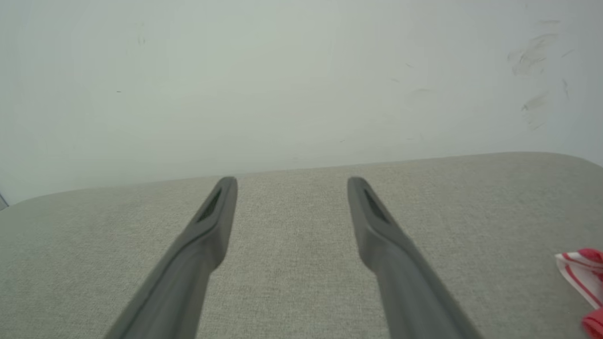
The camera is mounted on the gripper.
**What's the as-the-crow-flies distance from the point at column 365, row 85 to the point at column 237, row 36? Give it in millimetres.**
It's about 266 mm.

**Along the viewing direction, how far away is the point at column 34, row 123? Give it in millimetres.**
I'd say 672 mm.

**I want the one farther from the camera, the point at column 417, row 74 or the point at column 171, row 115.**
My answer is the point at column 171, row 115.

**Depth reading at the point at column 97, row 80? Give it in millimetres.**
598 mm from the camera.

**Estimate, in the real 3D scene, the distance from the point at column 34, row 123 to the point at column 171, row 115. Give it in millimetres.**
Straight line: 405 mm.

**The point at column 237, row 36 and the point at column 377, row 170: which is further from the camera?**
Looks like the point at column 237, row 36.

